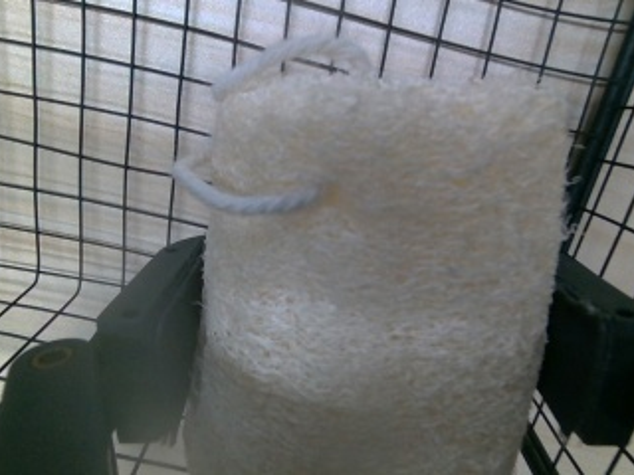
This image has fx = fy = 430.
<question>Estimate the distance from the camera to the surface at [585, 113].</question>
<answer>The depth is 11.1 centimetres.</answer>
<question>Where along the depth axis is the surface at [84, 153], counting from the camera?</question>
<answer>The surface at [84, 153] sits about 12.2 centimetres away.</answer>
<question>How far back from the lens is the surface at [193, 97]?</question>
<answer>It's 11.5 centimetres away.</answer>
<question>Range to the surface at [64, 129]?</question>
<answer>I'd estimate 12.0 centimetres.</answer>
<question>Estimate the camera's range to the surface at [56, 56].</question>
<answer>Somewhere near 11.4 centimetres.</answer>
<question>Where along the depth axis is the surface at [123, 113], counting from the camera?</question>
<answer>That's 11.7 centimetres.</answer>
